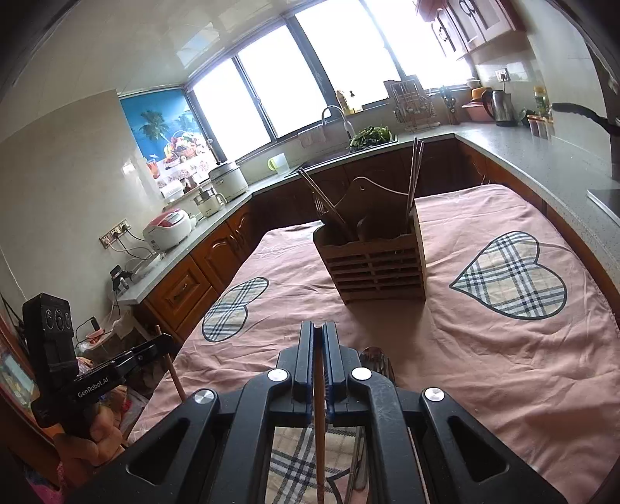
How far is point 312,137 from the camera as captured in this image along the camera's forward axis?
1.795m

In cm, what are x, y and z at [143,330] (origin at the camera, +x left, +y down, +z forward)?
(88.6, 33.4, 96.5)

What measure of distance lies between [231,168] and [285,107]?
0.835m

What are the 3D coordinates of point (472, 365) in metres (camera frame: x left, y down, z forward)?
(-0.183, 0.115, 0.216)

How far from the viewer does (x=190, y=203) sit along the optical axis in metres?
1.621

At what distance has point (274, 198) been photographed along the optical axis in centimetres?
163.8

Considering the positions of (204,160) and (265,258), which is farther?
(204,160)

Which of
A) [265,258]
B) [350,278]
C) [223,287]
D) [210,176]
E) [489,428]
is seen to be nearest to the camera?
[489,428]

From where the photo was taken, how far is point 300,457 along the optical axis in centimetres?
21.1

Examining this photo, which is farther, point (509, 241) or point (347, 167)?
point (347, 167)

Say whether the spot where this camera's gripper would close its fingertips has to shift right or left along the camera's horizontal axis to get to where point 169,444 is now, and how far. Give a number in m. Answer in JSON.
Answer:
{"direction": "left", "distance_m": 0.044}

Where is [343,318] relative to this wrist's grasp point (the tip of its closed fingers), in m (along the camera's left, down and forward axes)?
(-0.044, 0.049, 0.248)

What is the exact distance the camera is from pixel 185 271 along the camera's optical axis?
112.4cm

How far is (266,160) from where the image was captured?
81.47 inches

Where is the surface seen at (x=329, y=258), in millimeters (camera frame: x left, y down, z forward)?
(-21, -11, 359)

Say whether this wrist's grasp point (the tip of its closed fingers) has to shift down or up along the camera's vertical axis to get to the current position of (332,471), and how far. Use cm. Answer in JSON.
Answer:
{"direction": "down", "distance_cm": 18.4}

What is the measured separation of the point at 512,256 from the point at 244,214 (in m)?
1.567

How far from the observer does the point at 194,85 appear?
1.821 metres

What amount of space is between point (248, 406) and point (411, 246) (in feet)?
0.929

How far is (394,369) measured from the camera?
265mm

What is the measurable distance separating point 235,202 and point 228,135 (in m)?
1.141

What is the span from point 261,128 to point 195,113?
0.856 meters

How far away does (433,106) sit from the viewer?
1236 millimetres

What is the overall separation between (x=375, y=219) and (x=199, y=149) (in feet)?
8.041

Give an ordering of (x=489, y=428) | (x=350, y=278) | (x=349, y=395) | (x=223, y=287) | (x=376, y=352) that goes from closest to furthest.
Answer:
(x=349, y=395) < (x=489, y=428) < (x=376, y=352) < (x=350, y=278) < (x=223, y=287)

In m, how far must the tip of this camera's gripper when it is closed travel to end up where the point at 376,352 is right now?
0.190

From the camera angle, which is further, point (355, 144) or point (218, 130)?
point (218, 130)
